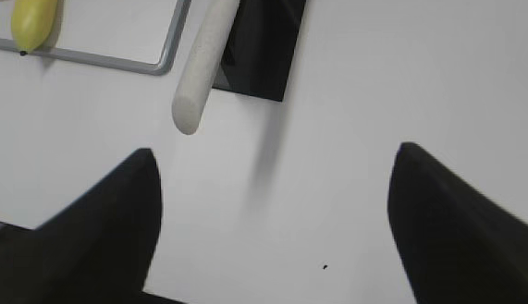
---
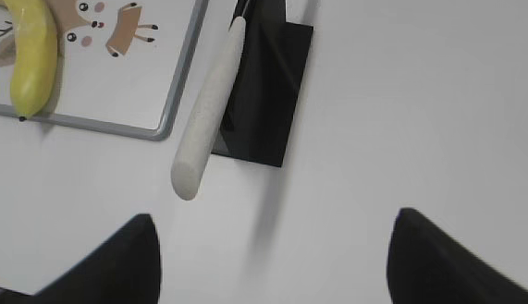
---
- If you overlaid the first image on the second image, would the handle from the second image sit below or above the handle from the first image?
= below
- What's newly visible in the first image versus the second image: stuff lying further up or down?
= down
